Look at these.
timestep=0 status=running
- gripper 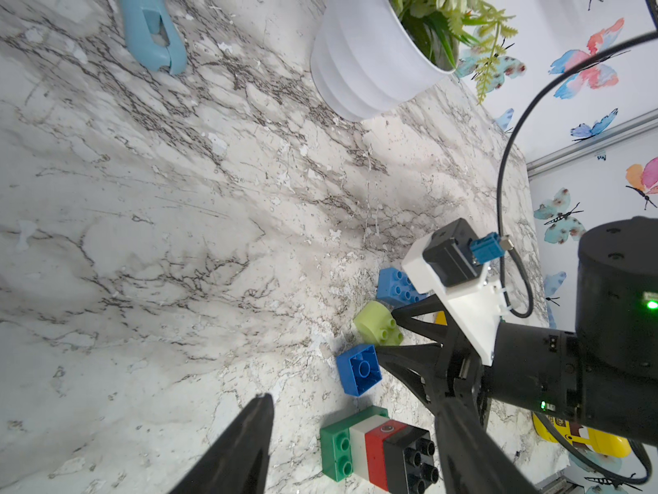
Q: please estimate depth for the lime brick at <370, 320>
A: Its depth is about 267 millimeters.
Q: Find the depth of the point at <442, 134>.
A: Maybe 484 millimeters.
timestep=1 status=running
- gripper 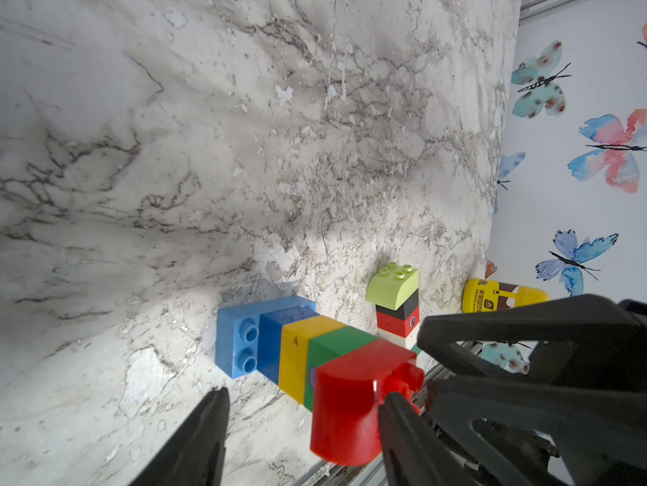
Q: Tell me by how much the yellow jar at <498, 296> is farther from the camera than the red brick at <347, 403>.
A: By about 398 millimeters.
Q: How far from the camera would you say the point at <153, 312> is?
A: It's roughly 126 millimeters from the lens.
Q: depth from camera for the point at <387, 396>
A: It's roughly 86 millimeters from the lens.
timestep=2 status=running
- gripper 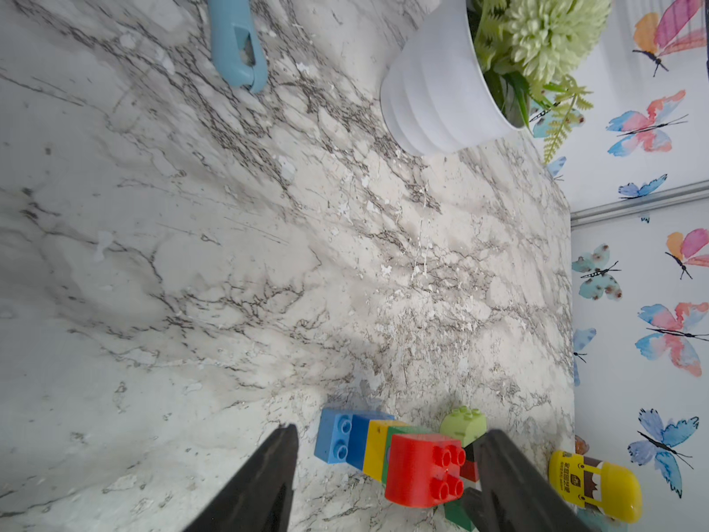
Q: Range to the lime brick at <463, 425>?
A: 304 millimeters or so.
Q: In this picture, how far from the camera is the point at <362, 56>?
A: Its depth is about 315 millimeters.
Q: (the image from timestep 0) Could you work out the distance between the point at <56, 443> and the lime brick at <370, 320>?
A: Best guess: 215 millimeters.
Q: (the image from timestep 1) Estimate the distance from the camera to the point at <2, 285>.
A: Its depth is about 87 millimeters.
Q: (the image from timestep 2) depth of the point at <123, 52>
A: Around 189 millimeters.
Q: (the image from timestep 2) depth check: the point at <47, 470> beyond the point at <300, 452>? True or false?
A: false
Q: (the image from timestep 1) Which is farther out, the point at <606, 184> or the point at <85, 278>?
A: The point at <606, 184> lies farther out.
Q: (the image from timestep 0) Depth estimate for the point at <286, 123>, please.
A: Roughly 280 millimeters.
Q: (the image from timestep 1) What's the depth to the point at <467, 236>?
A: Depth: 523 millimeters.
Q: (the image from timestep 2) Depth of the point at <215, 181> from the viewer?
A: 211 millimeters or so.
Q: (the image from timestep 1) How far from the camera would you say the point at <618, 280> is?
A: Close to 578 millimeters.
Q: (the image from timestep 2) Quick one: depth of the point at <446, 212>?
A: It's roughly 381 millimeters from the lens.
